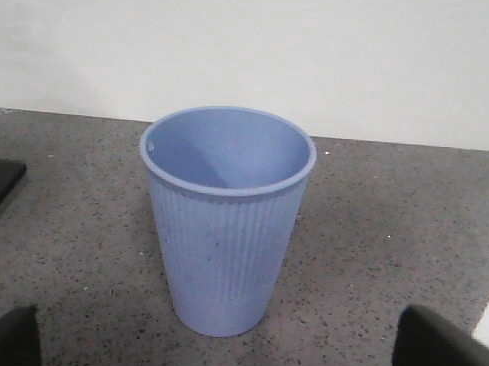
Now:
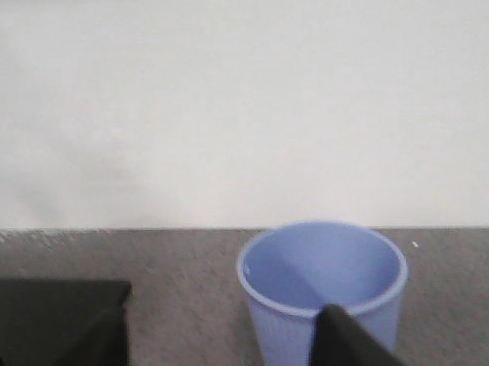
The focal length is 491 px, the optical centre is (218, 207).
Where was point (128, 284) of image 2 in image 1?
[23, 166]
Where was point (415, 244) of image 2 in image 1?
[326, 152]
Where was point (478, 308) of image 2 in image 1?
[375, 213]
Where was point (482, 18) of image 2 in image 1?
out of view
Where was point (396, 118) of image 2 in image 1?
[325, 16]
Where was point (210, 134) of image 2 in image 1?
[127, 9]
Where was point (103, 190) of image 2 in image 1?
[1, 61]
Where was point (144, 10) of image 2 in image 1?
out of view
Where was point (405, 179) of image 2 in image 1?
[326, 84]
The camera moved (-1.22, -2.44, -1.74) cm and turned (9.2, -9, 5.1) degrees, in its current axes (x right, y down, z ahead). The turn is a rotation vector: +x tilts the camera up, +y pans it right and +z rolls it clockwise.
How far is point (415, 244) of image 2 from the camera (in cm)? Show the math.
Match in image 1: (326, 152)
Lens distortion: small
Corrected for the turn = (326, 152) rotated by (-9.2, 9, -5.1) degrees = (407, 217)
Disparity in y = 217 - 244 = -27 px
Pixels from centre = 217 - 207 = 10 px
Depth = (focal length * move down - pixels from centre * move ahead) / disparity = (491 * (-2.44) - 10 * (-1.74)) / (-27) = (-1198.04 - (-17.4)) / (-27) = -1180.64 / (-27) = 43.7 cm
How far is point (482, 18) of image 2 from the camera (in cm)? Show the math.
Match in image 1: out of view, so can't triangulate
Depth: about 36.9 cm
